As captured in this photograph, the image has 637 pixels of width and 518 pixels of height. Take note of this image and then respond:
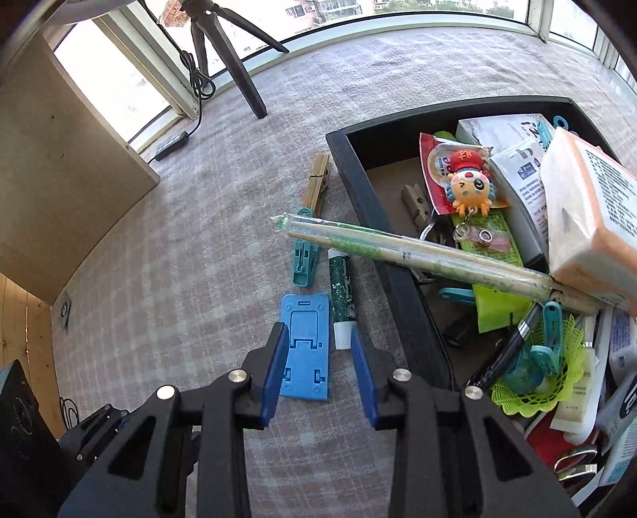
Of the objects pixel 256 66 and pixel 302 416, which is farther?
pixel 256 66

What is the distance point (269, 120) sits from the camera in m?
0.24

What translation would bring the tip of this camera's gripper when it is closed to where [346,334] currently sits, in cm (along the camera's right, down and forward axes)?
(1.6, 0.7, 2.1)

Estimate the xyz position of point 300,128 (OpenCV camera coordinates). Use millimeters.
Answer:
(-20, -144, 228)

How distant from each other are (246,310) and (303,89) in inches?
10.48

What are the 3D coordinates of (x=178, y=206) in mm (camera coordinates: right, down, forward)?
(-163, -68, 244)

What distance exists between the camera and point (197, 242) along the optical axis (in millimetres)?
220

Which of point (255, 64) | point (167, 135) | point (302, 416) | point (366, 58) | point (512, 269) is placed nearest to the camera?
point (512, 269)

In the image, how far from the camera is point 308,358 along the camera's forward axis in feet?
0.52

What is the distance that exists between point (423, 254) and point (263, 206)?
148mm

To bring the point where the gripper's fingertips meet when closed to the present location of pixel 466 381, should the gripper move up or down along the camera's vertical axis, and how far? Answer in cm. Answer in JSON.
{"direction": "down", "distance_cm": 4.1}

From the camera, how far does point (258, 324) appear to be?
0.593ft

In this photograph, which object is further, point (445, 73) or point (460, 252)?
point (445, 73)

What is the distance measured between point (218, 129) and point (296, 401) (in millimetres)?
321

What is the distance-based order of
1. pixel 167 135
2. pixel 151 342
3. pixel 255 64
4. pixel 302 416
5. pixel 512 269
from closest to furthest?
pixel 512 269, pixel 302 416, pixel 151 342, pixel 255 64, pixel 167 135

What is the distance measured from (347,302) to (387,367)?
2.96 inches

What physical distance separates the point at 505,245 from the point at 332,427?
16.4 cm

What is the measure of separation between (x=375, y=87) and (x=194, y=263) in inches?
10.86

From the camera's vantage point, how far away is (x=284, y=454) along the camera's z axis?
147 millimetres

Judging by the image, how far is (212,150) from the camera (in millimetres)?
257

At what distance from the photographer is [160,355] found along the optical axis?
199 mm

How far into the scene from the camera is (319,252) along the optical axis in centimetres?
18.1

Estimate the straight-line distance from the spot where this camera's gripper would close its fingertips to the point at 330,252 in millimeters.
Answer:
62

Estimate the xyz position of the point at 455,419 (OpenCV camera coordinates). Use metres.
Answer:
(0.046, 0.052, 0.061)

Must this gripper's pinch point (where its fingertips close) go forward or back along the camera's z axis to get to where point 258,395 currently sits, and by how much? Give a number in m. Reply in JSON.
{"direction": "back", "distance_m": 0.059}

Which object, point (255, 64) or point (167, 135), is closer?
point (255, 64)

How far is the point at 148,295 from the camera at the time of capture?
0.22m
